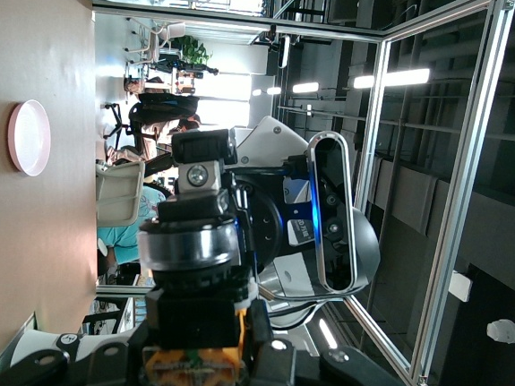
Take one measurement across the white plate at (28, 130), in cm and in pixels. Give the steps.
Physical span ≈ 17.7 cm
Edge pixels: (29, 100), (29, 175)
Span in the image = 175 − 100 = 75 px
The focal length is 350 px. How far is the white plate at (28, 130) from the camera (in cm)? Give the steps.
Distance = focal length × physical span ÷ span in the image = 350 × 17.7 ÷ 75 = 82.6 cm
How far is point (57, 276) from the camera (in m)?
1.090
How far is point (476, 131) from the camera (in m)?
1.014
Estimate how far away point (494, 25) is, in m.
0.929
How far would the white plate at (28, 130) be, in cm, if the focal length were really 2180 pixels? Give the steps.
Distance = focal length × physical span ÷ span in the image = 2180 × 17.7 ÷ 75 = 514.5 cm
